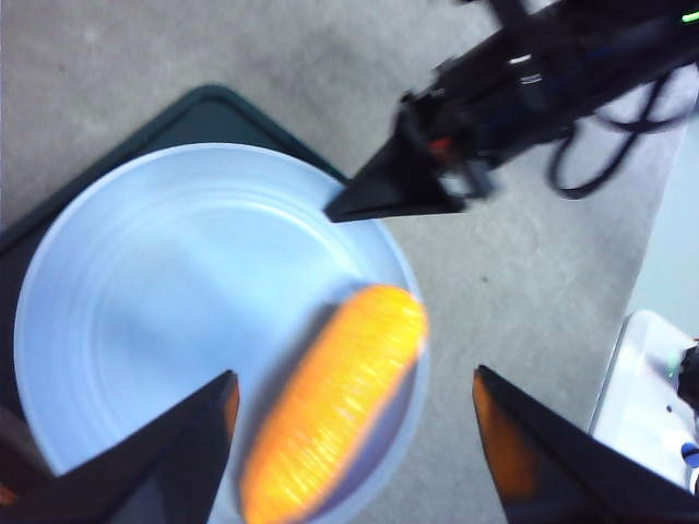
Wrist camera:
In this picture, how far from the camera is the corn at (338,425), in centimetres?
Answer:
26.1 centimetres.
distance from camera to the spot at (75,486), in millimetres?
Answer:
74 millimetres.
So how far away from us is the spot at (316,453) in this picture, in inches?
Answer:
9.8 inches.
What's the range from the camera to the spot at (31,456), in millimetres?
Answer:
241 millimetres.
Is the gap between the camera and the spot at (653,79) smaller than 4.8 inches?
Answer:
No.
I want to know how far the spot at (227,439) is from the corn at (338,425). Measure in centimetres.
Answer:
15.6 centimetres.
